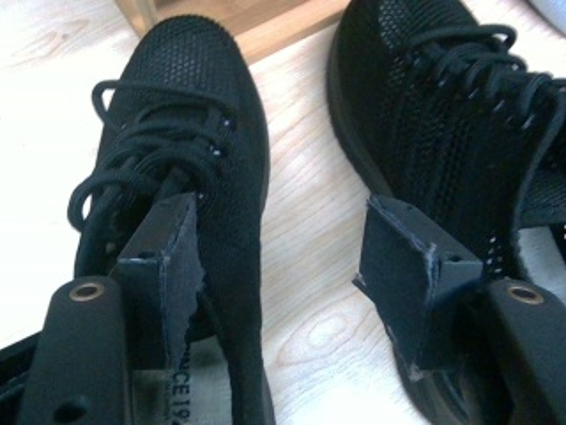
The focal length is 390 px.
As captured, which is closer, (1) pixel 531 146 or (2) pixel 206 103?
(1) pixel 531 146

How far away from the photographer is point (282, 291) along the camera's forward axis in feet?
0.72

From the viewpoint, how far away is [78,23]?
0.911ft

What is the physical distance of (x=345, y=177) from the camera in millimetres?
248

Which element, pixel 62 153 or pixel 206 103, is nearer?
pixel 206 103

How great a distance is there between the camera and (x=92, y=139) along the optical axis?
0.24m

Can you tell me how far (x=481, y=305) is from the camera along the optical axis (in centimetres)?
7.3

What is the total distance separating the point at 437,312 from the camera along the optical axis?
0.08 m

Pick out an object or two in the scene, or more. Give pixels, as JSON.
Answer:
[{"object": "black mesh lace-up shoe", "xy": [198, 133]}]

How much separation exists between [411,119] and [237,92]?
89mm

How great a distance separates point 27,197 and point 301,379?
199 mm

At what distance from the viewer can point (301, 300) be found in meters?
0.22

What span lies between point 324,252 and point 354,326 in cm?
4.4

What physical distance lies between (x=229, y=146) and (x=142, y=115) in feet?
0.14

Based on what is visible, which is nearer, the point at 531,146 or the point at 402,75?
the point at 531,146

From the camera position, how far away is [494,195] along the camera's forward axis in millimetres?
159

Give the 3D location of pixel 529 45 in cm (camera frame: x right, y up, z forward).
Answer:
(17.9, 12.2, 29.7)

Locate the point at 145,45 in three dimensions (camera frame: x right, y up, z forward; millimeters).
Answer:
(-75, 92, 203)
